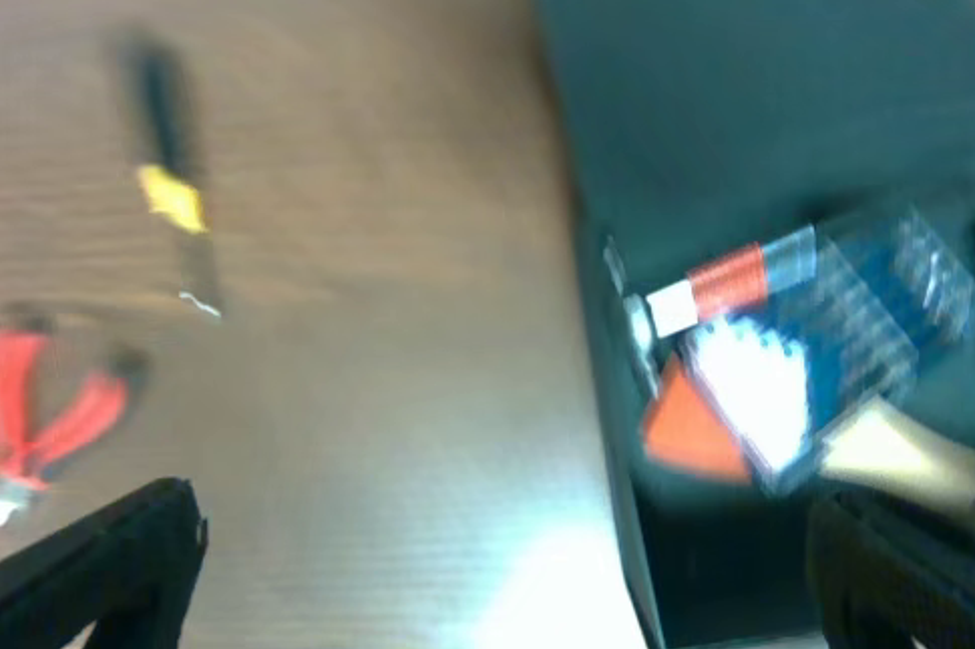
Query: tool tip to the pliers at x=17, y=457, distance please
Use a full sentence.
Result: The gap between the jaw tips and the pliers at x=17, y=457 is about 0.357 m.
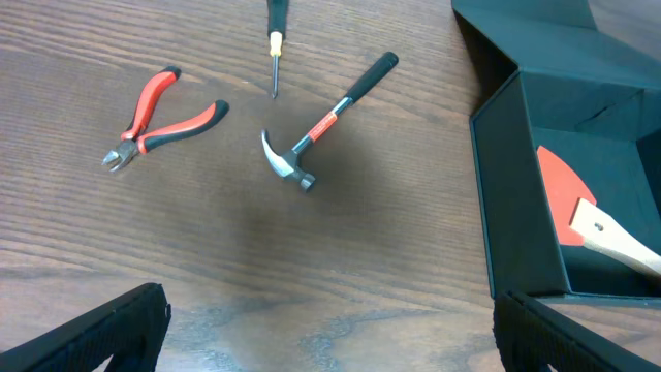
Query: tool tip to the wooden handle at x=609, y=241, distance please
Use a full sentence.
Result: The gap between the jaw tips and the wooden handle at x=609, y=241 is about 0.326 m.
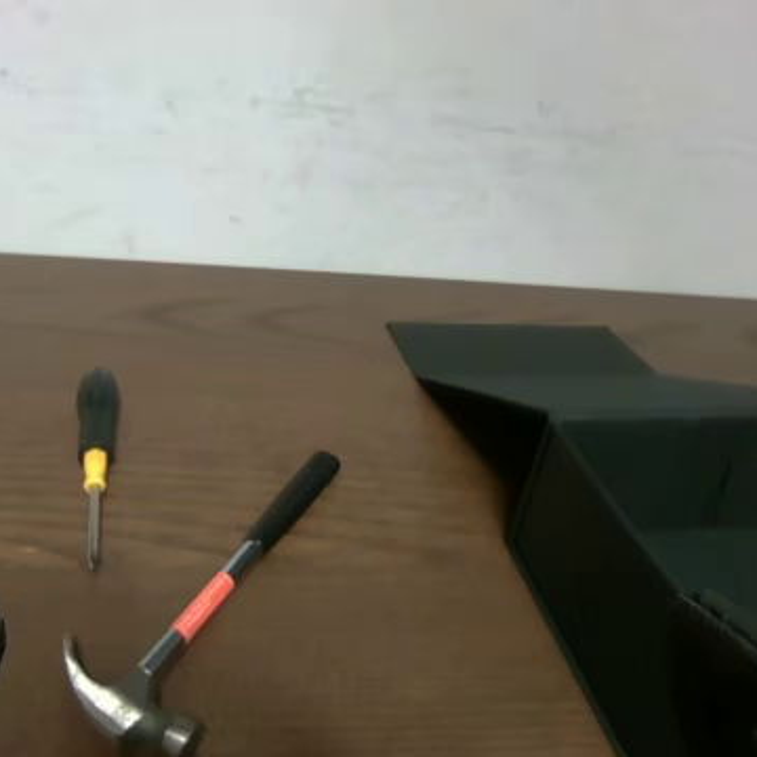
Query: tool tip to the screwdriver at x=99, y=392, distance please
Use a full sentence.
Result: The gap between the jaw tips and the screwdriver at x=99, y=392 is about 0.337 m.
